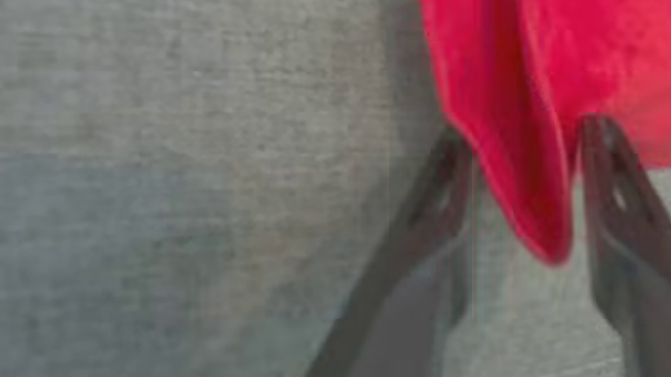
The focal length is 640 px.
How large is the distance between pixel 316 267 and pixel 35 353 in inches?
1.55

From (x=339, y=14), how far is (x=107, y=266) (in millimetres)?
50

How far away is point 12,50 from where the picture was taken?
94 mm

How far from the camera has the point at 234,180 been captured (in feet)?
0.340

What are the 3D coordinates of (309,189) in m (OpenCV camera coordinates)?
(-0.004, 0.000, 0.106)

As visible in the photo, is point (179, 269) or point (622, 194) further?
point (179, 269)

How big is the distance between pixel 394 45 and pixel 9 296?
64 millimetres

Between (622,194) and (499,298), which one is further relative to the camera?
(499,298)

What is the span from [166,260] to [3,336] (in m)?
0.022

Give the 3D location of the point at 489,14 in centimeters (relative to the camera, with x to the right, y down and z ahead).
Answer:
(2.5, -2.9, 10.2)

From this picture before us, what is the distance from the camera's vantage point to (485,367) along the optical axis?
0.400 ft

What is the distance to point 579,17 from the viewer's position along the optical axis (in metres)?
0.103

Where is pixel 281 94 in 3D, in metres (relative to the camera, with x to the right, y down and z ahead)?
(-0.008, -0.015, 0.102)

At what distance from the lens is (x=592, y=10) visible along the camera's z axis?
0.340ft

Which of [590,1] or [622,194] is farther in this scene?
[590,1]

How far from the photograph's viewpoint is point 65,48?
95 mm

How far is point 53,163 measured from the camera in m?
0.098

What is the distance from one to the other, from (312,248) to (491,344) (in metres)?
0.040

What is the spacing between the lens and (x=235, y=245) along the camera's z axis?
0.106 metres

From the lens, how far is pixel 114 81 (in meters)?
0.097
